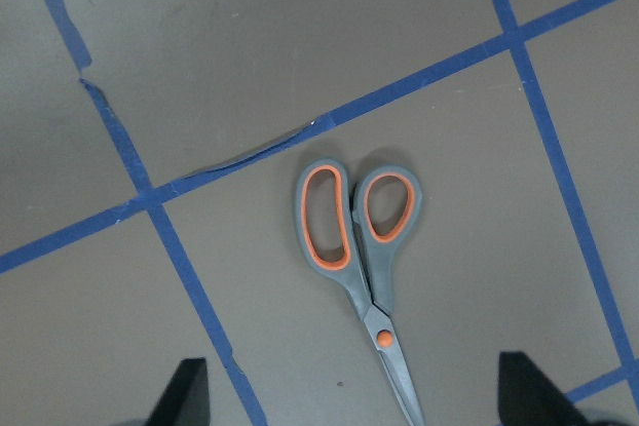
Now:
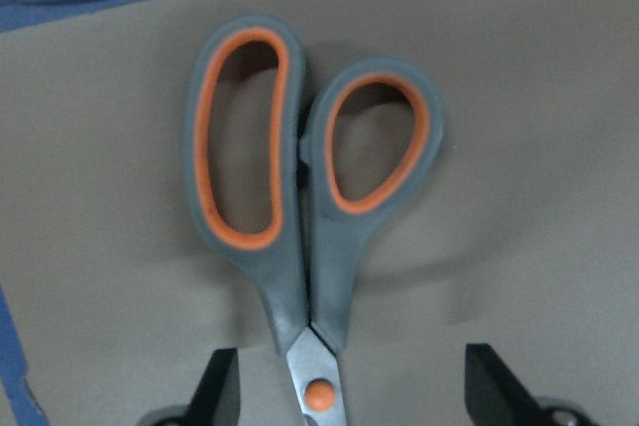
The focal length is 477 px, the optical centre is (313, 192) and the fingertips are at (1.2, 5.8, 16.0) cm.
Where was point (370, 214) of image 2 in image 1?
[393, 241]
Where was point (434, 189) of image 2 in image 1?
[424, 221]
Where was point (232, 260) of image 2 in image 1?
[330, 276]
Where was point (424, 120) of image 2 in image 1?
[411, 191]
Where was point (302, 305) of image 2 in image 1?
[367, 293]
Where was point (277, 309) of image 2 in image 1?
[355, 297]
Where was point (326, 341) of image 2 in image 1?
[383, 310]
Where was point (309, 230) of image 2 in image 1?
[364, 255]
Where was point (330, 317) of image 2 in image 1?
[383, 297]
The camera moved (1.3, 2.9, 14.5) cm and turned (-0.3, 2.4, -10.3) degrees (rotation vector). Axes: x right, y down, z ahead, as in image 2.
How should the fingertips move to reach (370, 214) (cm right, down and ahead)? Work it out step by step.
Same point in image 1: (393, 241)
Lens distortion: small
With the camera's turn undone = (393, 241) rotated by (0.3, -2.4, 10.3) degrees = (363, 250)
Disparity in y = 250 - 214 = 36 px
Pixels from centre = 250 - 192 = 58 px
Depth = (focal length * move down - pixels from centre * move ahead) / disparity = (477 * 2.9 - 58 * 14.5) / 36 = (1383.3 - 841) / 36 = 542.3 / 36 = 15.1 cm
Right of the camera = (x - centre x) * depth / focal length = (370 - 313) * 15.1 / 477 = 1.8 cm
Down from the camera = (y - centre y) * depth / focal length = (214 - 192) * 15.1 / 477 = 0.7 cm
From the fingertips = (right, down, depth) - fingertips = (1.8, 0.7, 15.1) - (1.2, 5.8, 16.0) = (0.6, -5.1, -0.9) cm
Between the fingers? no
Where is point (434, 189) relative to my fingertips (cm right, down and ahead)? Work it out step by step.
Same point in image 1: (424, 221)
Lens distortion: small
With the camera's turn undone = (424, 221) rotated by (0.3, -2.4, 10.3) degrees = (397, 236)
Disparity in y = 236 - 189 = 47 px
Pixels from centre = 236 - 192 = 44 px
Depth = (focal length * move down - pixels from centre * move ahead) / disparity = (477 * 2.9 - 44 * 14.5) / 47 = (1383.3 - 638) / 47 = 745.3 / 47 = 15.9 cm
Right of the camera = (x - centre x) * depth / focal length = (434 - 313) * 15.9 / 477 = 4.0 cm
Down from the camera = (y - centre y) * depth / focal length = (189 - 192) * 15.9 / 477 = -0.1 cm
From the fingertips = (right, down, depth) - fingertips = (4.0, -0.1, 15.9) - (1.2, 5.8, 16.0) = (2.8, -5.9, -0.1) cm
Between the fingers? no
